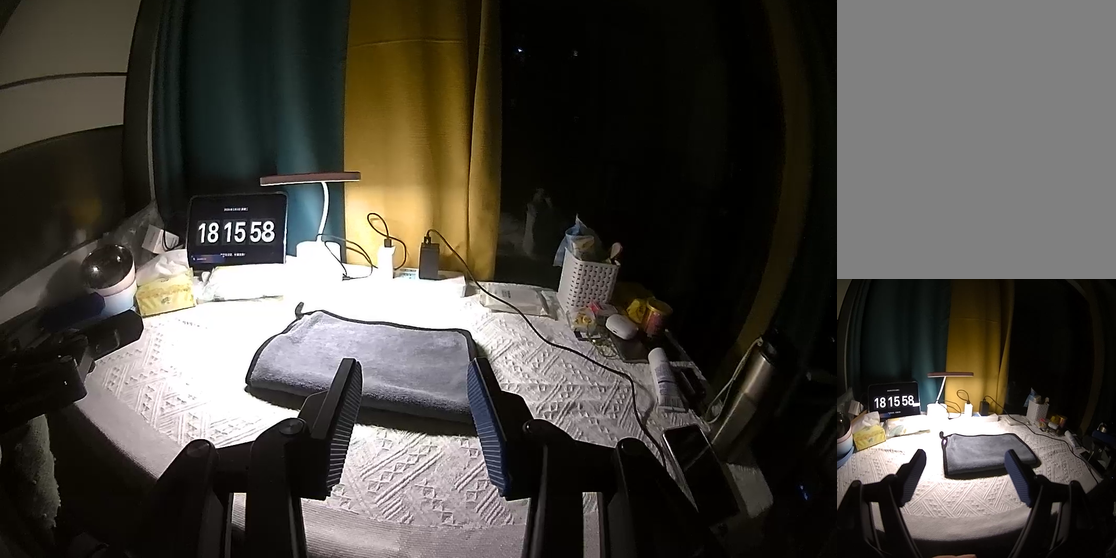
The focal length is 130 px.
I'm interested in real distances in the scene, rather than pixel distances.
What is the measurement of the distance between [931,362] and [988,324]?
32.2 cm

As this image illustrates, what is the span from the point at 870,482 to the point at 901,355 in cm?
55.1

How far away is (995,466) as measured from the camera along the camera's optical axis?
352 millimetres

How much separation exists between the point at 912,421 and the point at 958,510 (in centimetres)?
37.0

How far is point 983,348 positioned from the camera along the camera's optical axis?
547 millimetres

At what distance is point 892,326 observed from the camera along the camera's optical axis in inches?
15.93

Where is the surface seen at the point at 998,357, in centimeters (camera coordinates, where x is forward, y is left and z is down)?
(58.2, -11.1, -28.9)

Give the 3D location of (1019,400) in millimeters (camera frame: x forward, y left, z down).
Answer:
(767, -264, -105)

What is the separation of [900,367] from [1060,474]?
79.6 cm

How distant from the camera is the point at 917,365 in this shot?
1.749 ft

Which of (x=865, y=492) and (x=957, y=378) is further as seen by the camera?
(x=957, y=378)

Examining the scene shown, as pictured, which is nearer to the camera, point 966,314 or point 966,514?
point 966,514

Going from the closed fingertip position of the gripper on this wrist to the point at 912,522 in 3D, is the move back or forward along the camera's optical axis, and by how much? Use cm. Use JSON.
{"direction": "forward", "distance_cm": 4.5}

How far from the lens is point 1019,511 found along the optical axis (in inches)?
9.32

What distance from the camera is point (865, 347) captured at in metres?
0.391

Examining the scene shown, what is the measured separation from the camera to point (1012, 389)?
28.66 inches

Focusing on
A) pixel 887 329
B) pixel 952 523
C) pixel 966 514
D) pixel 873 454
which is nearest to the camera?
pixel 952 523

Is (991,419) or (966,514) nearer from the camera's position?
(966,514)

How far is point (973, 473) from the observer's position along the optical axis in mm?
343

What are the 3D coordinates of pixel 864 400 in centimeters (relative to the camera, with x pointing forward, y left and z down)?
(44.2, 51.8, -8.5)

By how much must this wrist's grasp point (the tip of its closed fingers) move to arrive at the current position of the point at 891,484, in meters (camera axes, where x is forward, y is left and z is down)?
(-0.070, 0.038, 0.007)

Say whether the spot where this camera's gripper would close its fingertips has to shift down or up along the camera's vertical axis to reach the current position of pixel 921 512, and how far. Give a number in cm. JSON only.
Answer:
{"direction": "down", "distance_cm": 16.3}

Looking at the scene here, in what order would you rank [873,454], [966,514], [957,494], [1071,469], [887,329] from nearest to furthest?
[966,514] < [957,494] < [873,454] < [1071,469] < [887,329]

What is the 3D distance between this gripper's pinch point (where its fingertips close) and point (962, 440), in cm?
34.2

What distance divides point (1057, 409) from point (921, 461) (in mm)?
964

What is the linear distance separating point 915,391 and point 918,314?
38.0 cm

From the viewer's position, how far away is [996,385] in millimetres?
659
